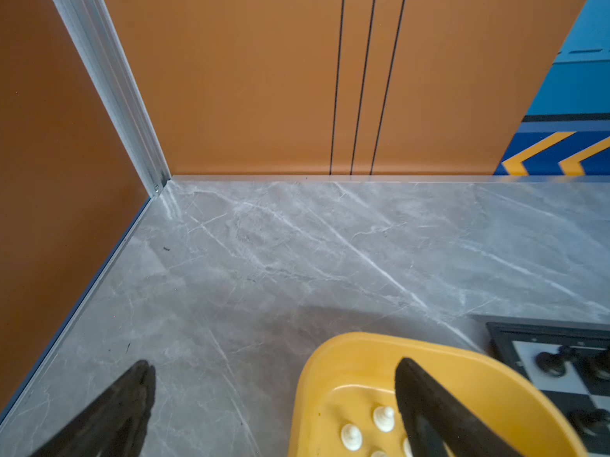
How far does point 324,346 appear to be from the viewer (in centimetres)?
19.9

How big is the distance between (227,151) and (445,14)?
0.362m

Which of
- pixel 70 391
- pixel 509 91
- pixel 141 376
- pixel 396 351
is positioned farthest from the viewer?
pixel 509 91

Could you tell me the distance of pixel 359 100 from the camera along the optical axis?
41.2 cm

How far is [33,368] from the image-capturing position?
24.7 cm

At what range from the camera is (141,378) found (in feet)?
0.266

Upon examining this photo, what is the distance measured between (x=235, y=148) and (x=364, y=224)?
0.867 feet

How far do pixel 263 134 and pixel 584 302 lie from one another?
1.467 feet

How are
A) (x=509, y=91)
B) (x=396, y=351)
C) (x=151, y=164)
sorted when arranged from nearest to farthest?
(x=396, y=351), (x=509, y=91), (x=151, y=164)

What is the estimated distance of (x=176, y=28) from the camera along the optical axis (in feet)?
1.127

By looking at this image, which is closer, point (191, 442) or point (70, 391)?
point (191, 442)

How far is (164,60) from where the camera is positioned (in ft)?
1.214

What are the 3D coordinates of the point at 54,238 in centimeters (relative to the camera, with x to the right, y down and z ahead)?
(-30.0, 1.2, 28.0)

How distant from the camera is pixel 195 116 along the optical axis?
428 mm

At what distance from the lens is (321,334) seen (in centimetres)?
27.4

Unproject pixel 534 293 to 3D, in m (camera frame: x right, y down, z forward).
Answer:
(0.243, 0.065, 0.312)

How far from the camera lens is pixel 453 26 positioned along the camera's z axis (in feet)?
1.159

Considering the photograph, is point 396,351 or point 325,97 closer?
point 396,351

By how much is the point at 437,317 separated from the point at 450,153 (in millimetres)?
292

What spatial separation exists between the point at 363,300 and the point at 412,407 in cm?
21.6

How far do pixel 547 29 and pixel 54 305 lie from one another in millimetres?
677

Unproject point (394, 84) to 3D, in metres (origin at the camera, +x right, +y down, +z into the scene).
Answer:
(0.128, -0.197, 0.398)

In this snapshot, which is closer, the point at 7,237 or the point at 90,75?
the point at 7,237
